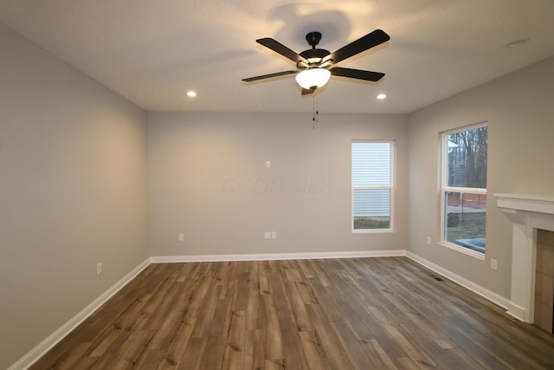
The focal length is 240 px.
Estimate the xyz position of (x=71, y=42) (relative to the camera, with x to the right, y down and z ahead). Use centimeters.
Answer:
(-173, -119, 202)

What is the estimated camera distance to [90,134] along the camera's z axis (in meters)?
2.70

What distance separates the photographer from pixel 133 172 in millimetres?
3666

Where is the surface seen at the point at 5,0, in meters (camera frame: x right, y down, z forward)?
(-1.72, -1.17, 1.52)

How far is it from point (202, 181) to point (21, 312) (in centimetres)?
268

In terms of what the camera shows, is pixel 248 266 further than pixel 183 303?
Yes

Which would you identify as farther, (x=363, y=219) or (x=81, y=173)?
(x=363, y=219)

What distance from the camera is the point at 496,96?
2793 mm

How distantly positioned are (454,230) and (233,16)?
3.94 meters

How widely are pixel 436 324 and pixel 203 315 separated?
7.78 ft

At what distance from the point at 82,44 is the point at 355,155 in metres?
4.03

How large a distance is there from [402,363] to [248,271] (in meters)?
2.36

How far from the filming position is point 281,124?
4309 millimetres

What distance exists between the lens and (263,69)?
8.29ft

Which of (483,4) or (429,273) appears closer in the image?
(483,4)

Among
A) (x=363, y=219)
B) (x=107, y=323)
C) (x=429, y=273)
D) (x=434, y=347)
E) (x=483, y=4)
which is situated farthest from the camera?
(x=363, y=219)

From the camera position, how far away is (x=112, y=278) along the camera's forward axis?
10.00ft

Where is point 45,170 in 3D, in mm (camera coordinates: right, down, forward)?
(-2021, -128, 2096)

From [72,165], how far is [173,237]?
212cm

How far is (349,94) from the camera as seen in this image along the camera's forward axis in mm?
3346

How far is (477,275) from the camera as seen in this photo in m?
3.05

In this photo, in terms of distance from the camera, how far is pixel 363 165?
452cm

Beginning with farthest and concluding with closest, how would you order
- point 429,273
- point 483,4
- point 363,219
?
1. point 363,219
2. point 429,273
3. point 483,4
